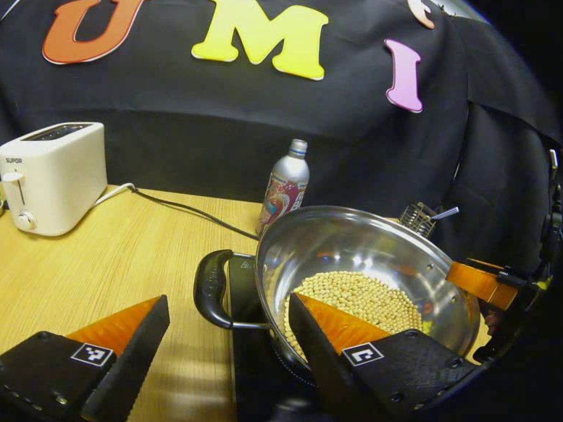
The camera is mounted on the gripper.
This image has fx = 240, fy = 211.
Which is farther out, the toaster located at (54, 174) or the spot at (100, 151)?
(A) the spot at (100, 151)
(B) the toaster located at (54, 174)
A
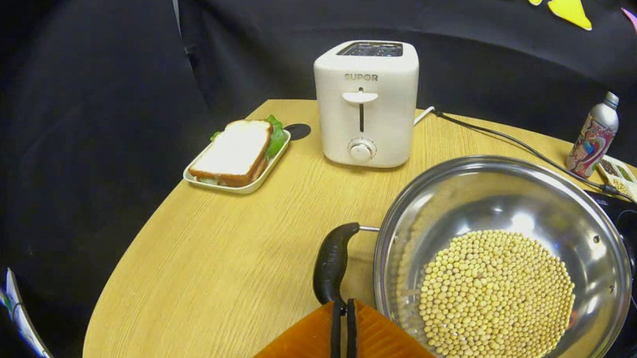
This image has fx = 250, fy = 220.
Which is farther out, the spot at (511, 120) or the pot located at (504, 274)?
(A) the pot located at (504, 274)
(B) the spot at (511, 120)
B
